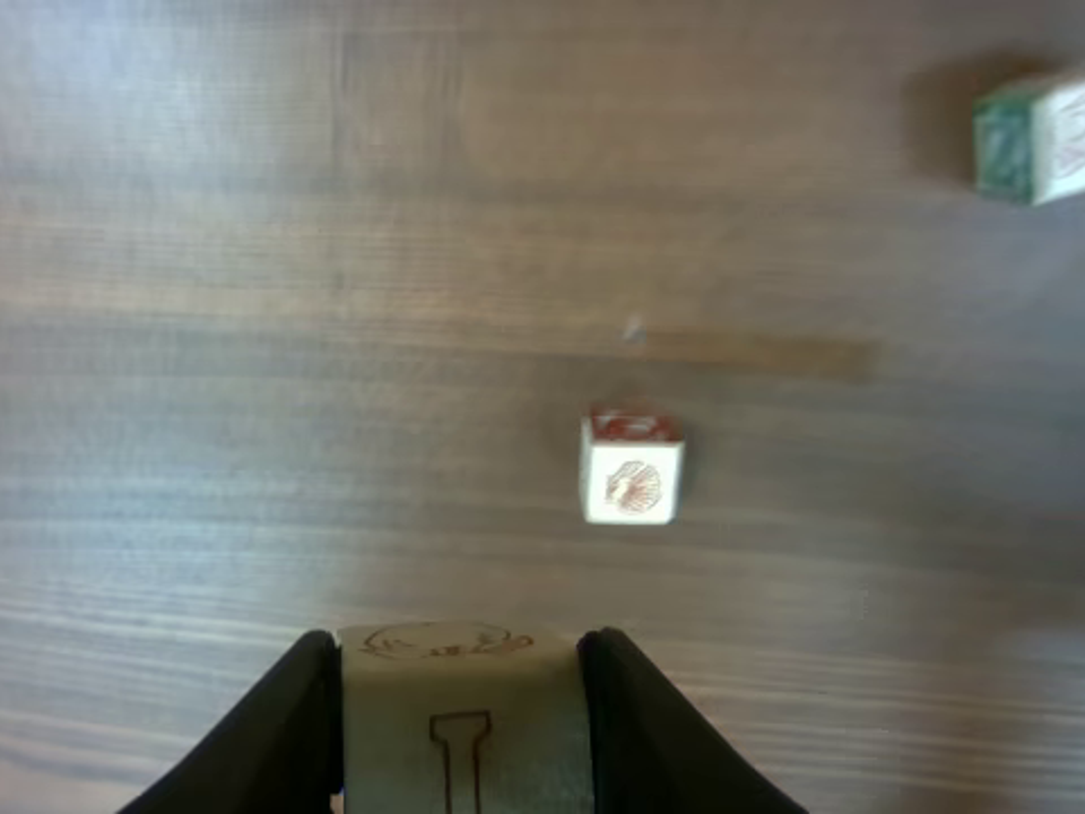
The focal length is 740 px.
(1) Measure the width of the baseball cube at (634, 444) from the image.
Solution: 1.3 in
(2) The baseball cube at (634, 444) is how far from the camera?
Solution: 9.7 in
